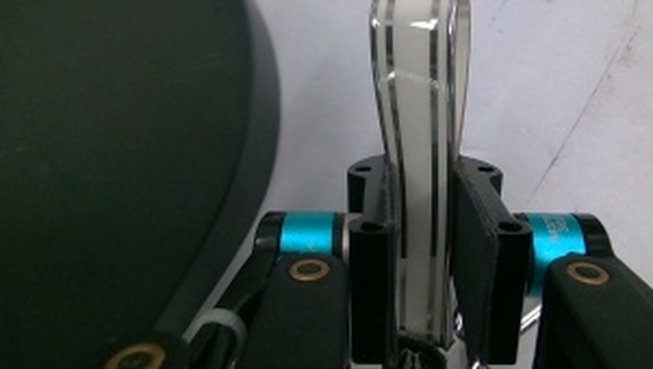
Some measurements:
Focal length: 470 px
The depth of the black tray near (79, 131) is 15 centimeters.
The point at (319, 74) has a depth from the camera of 14 centimeters.
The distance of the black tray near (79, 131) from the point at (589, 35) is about 15 centimeters.
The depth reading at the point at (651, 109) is 13 centimeters.
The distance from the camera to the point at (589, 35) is 13 centimeters.
